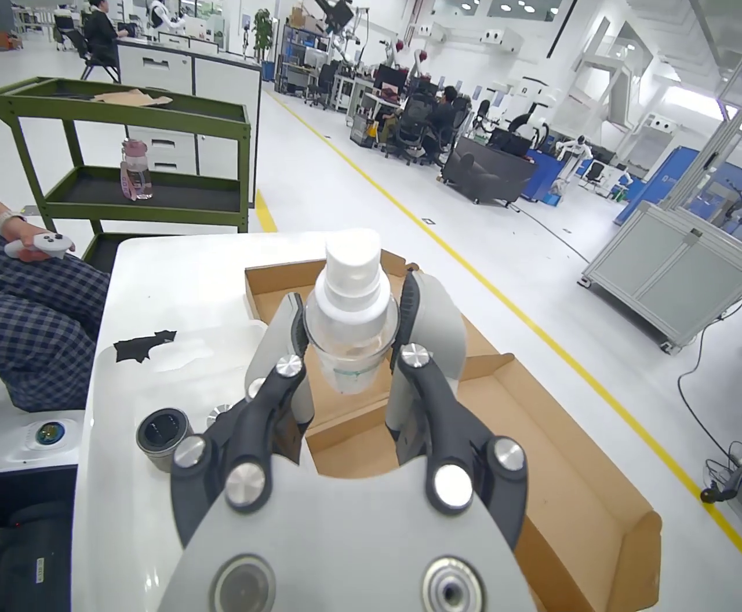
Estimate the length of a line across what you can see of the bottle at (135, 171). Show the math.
Physical size: about 21.1 cm
Endpoints: (133, 140), (137, 198)
Size in pixels = sqrt((137 - 133)^2 + (198 - 140)^2) = 58 px
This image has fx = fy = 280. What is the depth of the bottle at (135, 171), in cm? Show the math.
Depth = focal length * physical size / size in pixels = 280 * 21.1 / 58 = 101.9 cm
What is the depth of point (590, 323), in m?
1.945
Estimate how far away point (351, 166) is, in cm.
324.6
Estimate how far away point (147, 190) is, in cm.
105.0
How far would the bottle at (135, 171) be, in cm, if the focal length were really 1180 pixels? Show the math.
Depth = focal length * physical size / size in pixels = 1180 * 21.1 / 58 = 429.3 cm
